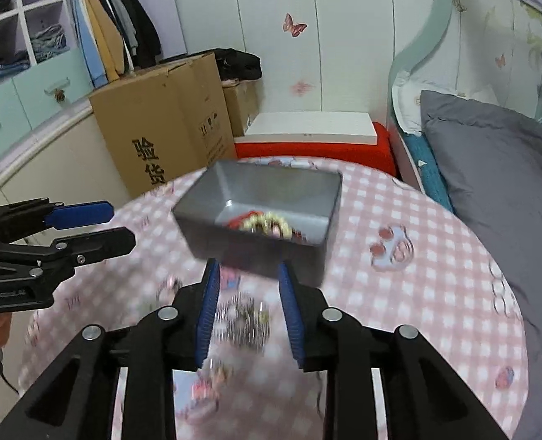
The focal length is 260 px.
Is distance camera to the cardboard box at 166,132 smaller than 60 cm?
No
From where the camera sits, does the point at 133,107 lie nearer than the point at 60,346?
No
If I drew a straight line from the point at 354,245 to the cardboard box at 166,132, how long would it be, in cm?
Best guess: 75.7 cm.
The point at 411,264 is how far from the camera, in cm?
The camera is 22.8 cm from the point at 411,264.
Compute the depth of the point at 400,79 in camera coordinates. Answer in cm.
I'd estimate 103.5 cm.
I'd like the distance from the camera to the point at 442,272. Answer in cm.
Depth: 21.5 cm.
